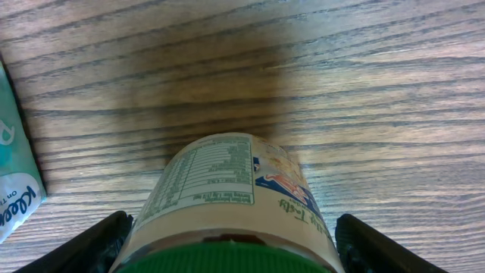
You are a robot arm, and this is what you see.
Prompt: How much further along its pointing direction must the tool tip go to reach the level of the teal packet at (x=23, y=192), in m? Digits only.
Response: 0.009

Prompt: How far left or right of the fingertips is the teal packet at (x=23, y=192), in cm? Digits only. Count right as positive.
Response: -9.0

